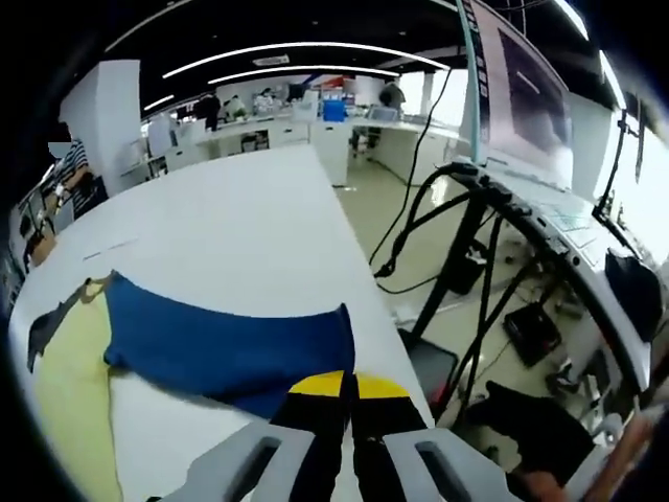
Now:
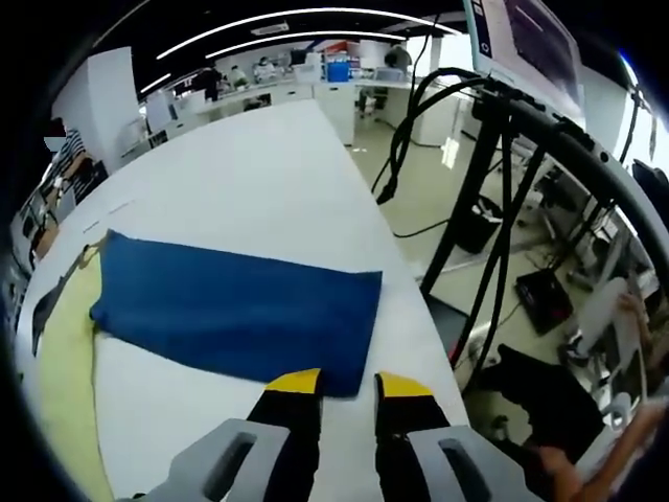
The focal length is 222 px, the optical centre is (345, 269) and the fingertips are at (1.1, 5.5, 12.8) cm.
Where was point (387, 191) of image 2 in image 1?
[385, 270]
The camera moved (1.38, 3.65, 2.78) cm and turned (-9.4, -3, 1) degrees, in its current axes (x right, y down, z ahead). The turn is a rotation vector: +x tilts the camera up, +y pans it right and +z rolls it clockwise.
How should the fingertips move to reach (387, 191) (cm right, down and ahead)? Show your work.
Same point in image 1: (385, 270)
Lens distortion: too large to triangulate
Depth by eye ≈ 21.7 cm
Right of the camera ≈ 4.3 cm
Down from the camera ≈ -8.0 cm
From the fingertips = (right, down, depth) − fingertips = (4.3, -8.0, 21.7) − (1.1, 5.5, 12.8) = (3.2, -13.5, 8.9) cm
Would the fingertips close on that exact spot? no
